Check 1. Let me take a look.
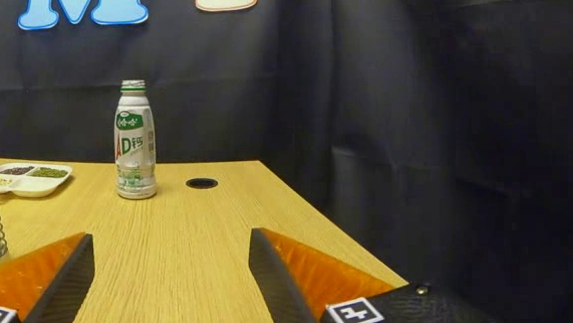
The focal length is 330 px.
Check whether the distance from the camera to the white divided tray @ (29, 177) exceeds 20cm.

yes

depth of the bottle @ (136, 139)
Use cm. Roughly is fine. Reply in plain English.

The bottle @ (136, 139) is at a depth of 44cm.

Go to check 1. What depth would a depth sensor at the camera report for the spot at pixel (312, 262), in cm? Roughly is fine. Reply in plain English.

Seen from the camera, the spot at pixel (312, 262) lies at a depth of 13cm.

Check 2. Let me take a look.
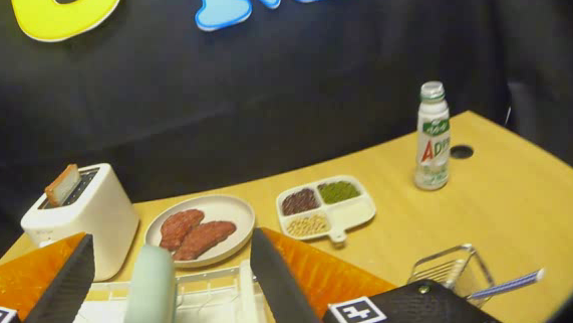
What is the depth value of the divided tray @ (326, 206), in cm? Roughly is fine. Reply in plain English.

Seen from the camera, the divided tray @ (326, 206) lies at a depth of 56cm.

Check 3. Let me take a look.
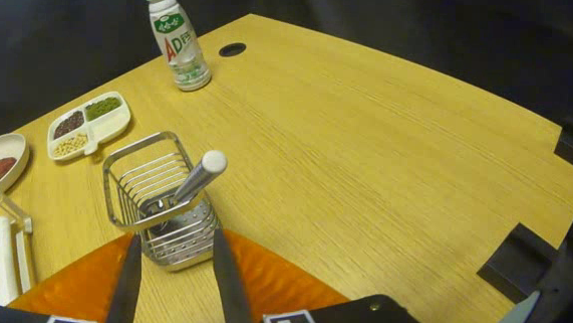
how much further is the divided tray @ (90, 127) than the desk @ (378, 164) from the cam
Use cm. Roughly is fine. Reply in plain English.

Along the optical axis, the divided tray @ (90, 127) is offset behind the desk @ (378, 164) by 13cm.

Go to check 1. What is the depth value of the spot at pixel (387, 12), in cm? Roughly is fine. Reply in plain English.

Along the camera's viewing axis, the spot at pixel (387, 12) is 71cm out.

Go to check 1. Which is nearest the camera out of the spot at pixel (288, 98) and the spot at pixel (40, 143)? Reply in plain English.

Looking at the spot at pixel (288, 98) and the spot at pixel (40, 143), the camera sits closer to the spot at pixel (40, 143).

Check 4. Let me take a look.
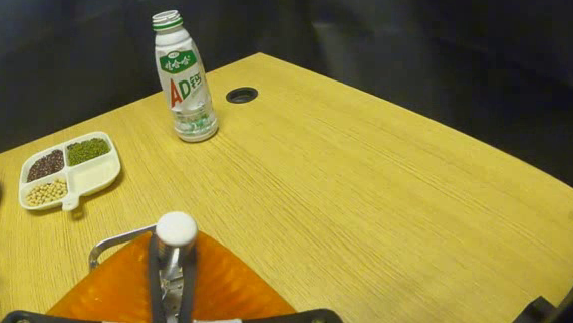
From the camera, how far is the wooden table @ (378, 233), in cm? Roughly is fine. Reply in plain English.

The camera is separated from the wooden table @ (378, 233) by 30cm.

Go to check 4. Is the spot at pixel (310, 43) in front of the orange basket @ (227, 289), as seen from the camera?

no

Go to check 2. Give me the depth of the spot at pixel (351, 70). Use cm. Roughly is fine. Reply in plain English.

From where the picture was taken, the spot at pixel (351, 70) is about 72cm away.

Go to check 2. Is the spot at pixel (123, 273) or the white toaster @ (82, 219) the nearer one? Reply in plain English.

The nearer to the camera, of the spot at pixel (123, 273) and the white toaster @ (82, 219), is the white toaster @ (82, 219).

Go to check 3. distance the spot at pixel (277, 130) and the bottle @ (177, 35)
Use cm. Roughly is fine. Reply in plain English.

The straight-line distance between the spot at pixel (277, 130) and the bottle @ (177, 35) is 23cm.

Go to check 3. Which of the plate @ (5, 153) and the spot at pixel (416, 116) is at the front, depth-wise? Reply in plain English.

Of the plate @ (5, 153) and the spot at pixel (416, 116), the camera is closer to the spot at pixel (416, 116).

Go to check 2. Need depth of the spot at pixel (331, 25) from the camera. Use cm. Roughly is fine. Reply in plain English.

Seen from the camera, the spot at pixel (331, 25) lies at a depth of 67cm.

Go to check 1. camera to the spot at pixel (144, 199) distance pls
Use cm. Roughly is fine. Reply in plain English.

The spot at pixel (144, 199) appears at a camera distance of 47cm.

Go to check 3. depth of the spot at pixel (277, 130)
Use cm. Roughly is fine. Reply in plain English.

From where the picture was taken, the spot at pixel (277, 130) is about 41cm away.

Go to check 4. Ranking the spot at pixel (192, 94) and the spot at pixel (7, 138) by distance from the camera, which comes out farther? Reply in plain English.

As for the spot at pixel (192, 94) and the spot at pixel (7, 138), the farther away is the spot at pixel (7, 138).

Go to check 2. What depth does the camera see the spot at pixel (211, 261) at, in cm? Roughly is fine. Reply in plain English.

The spot at pixel (211, 261) appears at a camera distance of 47cm.

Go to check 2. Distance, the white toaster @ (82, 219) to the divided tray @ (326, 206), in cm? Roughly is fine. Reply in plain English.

The distance from the white toaster @ (82, 219) to the divided tray @ (326, 206) is 39cm.

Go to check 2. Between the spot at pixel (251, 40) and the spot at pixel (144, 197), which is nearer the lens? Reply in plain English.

Weighing the spot at pixel (144, 197) against the spot at pixel (251, 40) for camera distance, the nearer is the spot at pixel (251, 40).

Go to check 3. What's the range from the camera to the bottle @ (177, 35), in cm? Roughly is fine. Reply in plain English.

The depth of the bottle @ (177, 35) is 44cm.

